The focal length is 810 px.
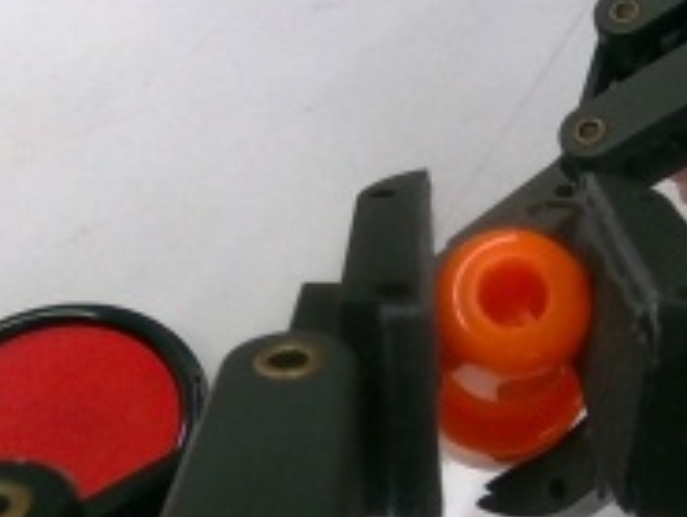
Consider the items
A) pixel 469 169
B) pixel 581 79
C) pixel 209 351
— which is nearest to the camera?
pixel 209 351

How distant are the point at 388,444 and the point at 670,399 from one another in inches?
1.15

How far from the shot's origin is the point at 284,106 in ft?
0.90

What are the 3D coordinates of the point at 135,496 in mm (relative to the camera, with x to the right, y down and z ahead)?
(-19, 22, 76)

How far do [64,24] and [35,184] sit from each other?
76 mm

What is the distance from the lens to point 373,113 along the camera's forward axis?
0.27 meters

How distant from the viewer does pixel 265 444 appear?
0.07 metres

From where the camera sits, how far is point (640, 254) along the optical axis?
0.09 m

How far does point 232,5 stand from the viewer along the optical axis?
12.14 inches

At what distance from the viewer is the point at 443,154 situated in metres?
0.26

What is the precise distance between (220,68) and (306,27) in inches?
1.45

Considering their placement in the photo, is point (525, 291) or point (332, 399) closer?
point (332, 399)

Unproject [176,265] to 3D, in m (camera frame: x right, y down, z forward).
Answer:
(-0.045, 0.003, 0.232)

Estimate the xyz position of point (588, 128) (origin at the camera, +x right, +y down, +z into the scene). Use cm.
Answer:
(3.9, -2.1, 12.7)

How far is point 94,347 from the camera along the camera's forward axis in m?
0.20

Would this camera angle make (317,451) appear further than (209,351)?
No

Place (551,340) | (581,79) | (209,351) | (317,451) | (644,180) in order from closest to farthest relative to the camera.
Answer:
(317,451) < (551,340) < (644,180) < (209,351) < (581,79)

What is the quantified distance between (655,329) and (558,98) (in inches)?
8.50

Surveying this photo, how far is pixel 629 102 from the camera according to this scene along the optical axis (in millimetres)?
124

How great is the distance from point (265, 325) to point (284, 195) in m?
0.05

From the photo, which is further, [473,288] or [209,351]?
[209,351]

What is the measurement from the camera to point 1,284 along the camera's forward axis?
22.8 cm

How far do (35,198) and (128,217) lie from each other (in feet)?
0.09
